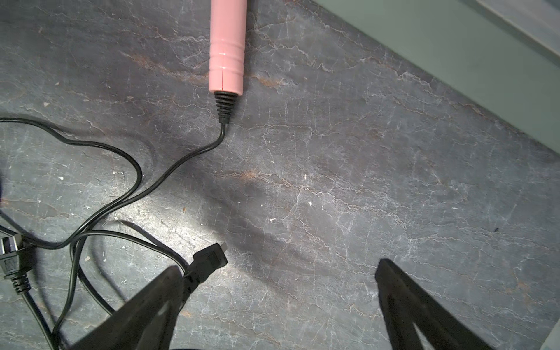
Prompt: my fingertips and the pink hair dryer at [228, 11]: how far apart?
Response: around 8.2 inches

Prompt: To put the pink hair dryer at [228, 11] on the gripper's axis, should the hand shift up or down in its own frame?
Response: up

